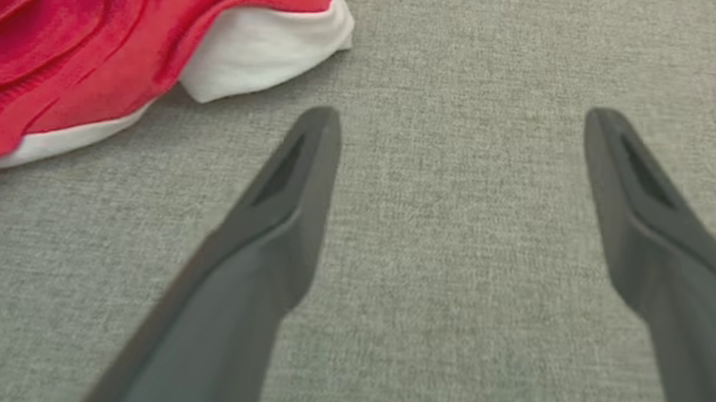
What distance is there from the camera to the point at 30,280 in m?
0.16

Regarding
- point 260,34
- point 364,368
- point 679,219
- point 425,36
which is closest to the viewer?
point 679,219

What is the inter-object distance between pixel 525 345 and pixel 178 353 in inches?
3.77

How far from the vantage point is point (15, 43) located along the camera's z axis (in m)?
0.18

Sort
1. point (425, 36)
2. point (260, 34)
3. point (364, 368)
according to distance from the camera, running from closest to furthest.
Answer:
point (364, 368), point (260, 34), point (425, 36)

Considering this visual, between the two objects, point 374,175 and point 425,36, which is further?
point 425,36

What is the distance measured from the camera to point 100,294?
0.517 feet

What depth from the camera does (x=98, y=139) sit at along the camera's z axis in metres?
0.17

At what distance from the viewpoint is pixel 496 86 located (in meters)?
0.19

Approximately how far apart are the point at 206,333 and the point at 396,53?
14.2 centimetres

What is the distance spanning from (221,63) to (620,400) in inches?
5.21

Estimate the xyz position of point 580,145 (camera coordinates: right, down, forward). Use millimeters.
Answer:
(66, -16, 175)

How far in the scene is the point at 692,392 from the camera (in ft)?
0.23

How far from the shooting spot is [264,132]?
18.2 centimetres

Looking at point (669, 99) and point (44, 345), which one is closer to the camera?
point (44, 345)

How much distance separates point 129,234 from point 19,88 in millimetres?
54

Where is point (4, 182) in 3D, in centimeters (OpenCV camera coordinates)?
(-9.3, -0.5, 17.5)

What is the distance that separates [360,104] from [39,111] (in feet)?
0.28

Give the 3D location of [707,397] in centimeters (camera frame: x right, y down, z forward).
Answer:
(3.8, 2.2, 6.6)

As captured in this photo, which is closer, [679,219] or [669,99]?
[679,219]

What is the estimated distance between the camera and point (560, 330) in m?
0.15

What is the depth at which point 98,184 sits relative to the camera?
0.571 feet

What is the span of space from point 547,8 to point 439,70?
5.4 cm
